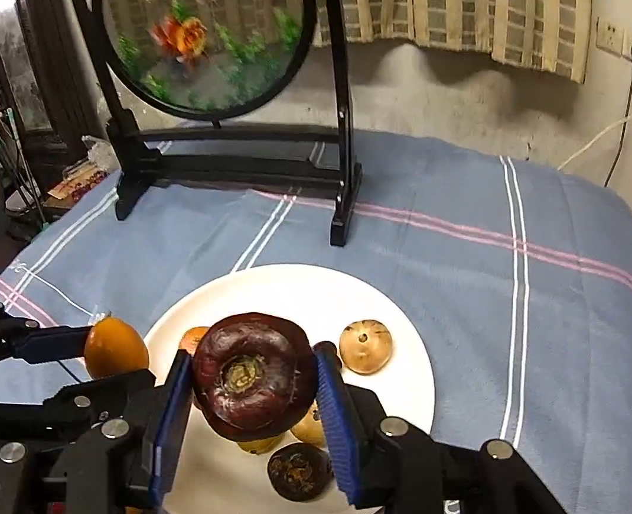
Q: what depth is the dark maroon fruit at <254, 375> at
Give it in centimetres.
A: Around 10.1 cm.
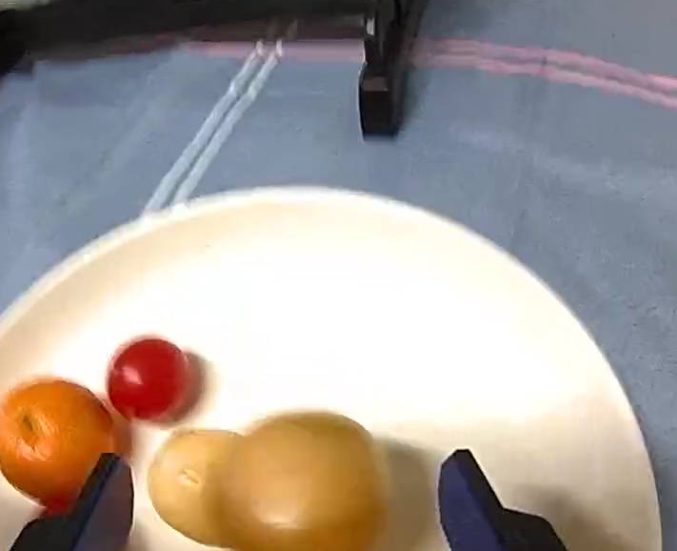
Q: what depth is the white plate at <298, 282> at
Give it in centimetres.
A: Around 21.8 cm.
